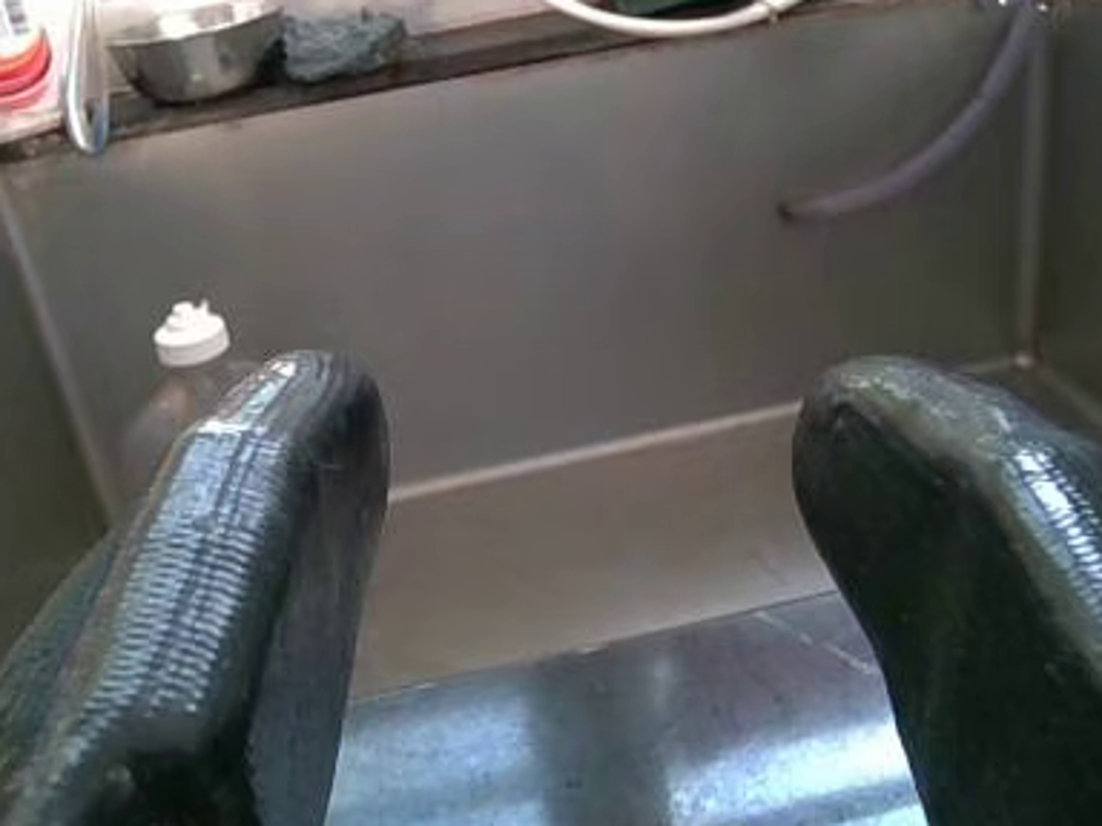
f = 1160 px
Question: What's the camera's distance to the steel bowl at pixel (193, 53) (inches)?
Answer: about 20.4in

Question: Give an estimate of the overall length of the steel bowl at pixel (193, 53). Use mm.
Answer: about 73mm

